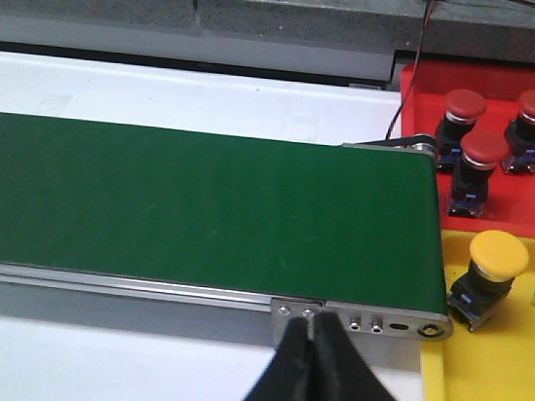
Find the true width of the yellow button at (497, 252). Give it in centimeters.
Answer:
3.6 centimeters
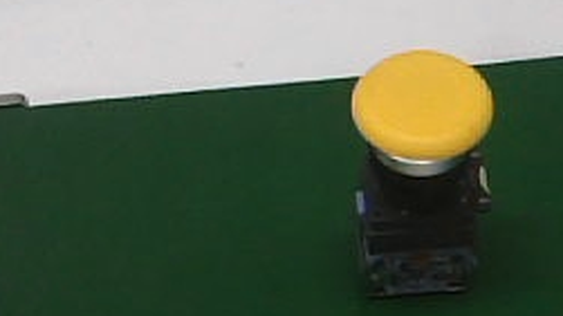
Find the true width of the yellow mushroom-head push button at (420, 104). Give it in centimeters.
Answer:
3.3 centimeters
